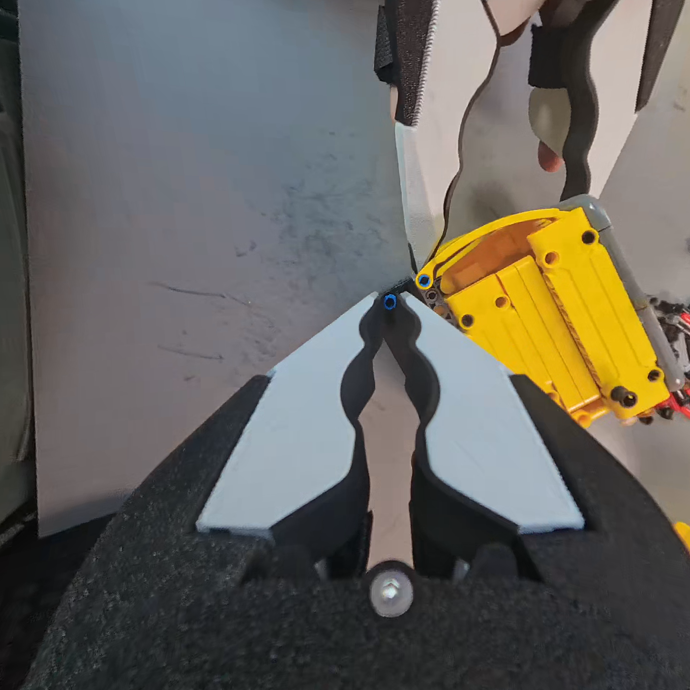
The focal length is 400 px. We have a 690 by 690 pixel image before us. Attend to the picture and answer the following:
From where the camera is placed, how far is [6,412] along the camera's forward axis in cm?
24.3

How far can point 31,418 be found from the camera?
0.27m

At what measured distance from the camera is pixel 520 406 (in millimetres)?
82

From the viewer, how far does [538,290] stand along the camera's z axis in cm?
15.5

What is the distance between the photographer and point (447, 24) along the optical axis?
4.76 inches

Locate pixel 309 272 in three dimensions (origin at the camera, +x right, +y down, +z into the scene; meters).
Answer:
(-0.019, -0.044, 0.242)

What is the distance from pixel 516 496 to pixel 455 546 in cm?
1.6

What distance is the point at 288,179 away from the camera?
9.16 inches

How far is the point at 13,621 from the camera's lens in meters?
0.26

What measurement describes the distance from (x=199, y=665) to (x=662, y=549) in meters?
0.07

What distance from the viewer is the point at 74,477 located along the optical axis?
268mm

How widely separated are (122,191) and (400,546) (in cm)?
27.8

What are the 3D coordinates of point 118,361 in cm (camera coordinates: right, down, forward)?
(-13.0, 0.9, 25.5)

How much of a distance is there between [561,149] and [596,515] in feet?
0.58

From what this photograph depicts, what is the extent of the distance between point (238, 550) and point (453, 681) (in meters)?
0.04

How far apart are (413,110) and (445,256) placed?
53mm

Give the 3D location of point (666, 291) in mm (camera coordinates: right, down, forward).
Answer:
(214, -35, 235)

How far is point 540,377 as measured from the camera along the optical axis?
16.2cm
